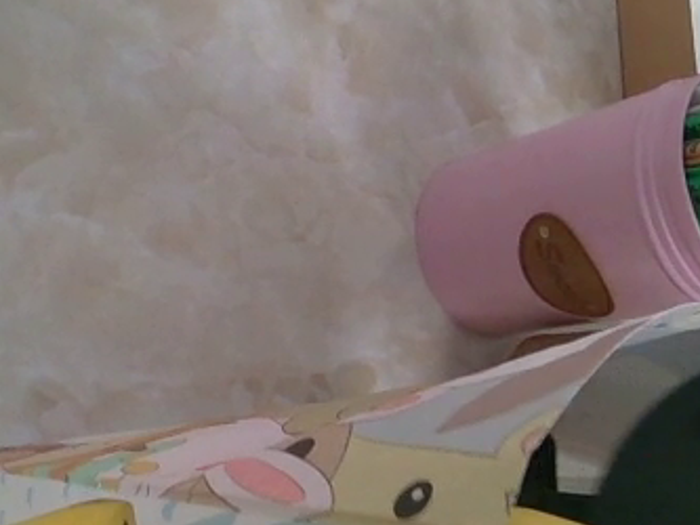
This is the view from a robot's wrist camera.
- Tell me the distance from the viewpoint to point (7, 158). A rough figure will do.
- 32 cm
- Tell me the distance from the viewpoint to point (228, 133). A rough figure will do.
- 39 cm
- Tell me the distance from the viewpoint to point (209, 400). A rough figure will do.
- 36 cm
- Tell me the distance from the viewpoint to point (600, 496). A rough figure will do.
- 12 cm
- Tell me the distance from the viewpoint to point (270, 80). A rough figure will do.
- 41 cm
- Tell me the distance from the viewpoint to point (593, 13). A rough figure will do.
- 59 cm
- Please tell me the depth of point (223, 49) as seen from the camera. A rough figure will do.
- 40 cm
